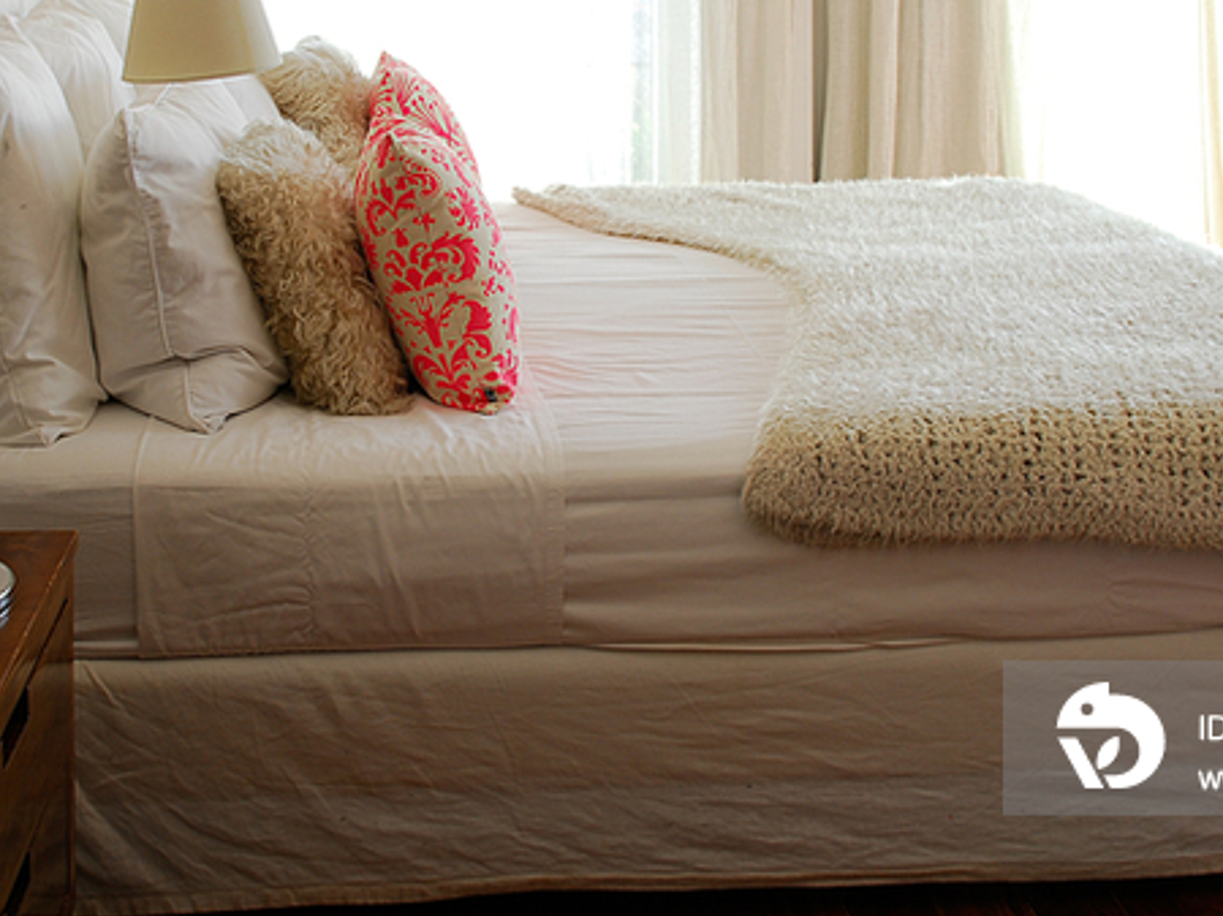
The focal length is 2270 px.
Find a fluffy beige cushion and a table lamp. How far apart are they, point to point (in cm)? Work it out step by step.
Fluffy beige cushion: pixel (311, 270), depth ≈ 252.8 cm
Table lamp: pixel (158, 47), depth ≈ 208.1 cm
Offset in the image plane ≈ 21.3 cm
Depth offset = 252.8 − 208.1 = 44.7 cm
Distance = √(offset in the image plane² + depth offset²) = √(21.3² + 44.7²) = 49.5 cm
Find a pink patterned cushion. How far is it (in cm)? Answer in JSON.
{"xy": [438, 262], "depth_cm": 255.5}
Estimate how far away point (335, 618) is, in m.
2.363
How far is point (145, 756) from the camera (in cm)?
235.1
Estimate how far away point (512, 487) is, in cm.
238.2
